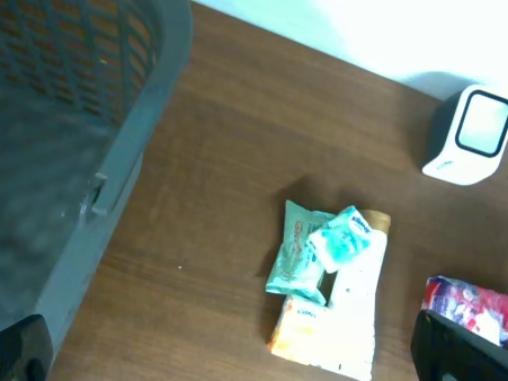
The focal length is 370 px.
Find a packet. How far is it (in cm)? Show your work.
Position in the image: (296, 274)
Opposite edges: (295, 295), (315, 211)
Size in pixels = √((315 − 295)² + (295 − 211)²) = 86 px
True size ≈ 11.3 cm
Distance from the camera = focal length × true size / size in pixels = 370 × 11.3 / 86 = 48.6 cm
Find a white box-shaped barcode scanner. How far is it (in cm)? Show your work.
Position in the image: (472, 117)
Opposite edges: (452, 182), (483, 87)
Size in pixels = √((483 − 452)² + (182 − 87)²) = 100 px
True size ≈ 14.0 cm
Distance from the camera = focal length × true size / size in pixels = 370 × 14.0 / 100 = 51.8 cm
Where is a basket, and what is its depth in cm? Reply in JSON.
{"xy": [24, 85], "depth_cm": 44.2}
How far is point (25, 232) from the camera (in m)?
0.421
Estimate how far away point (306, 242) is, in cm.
45.6
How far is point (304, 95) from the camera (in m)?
0.562
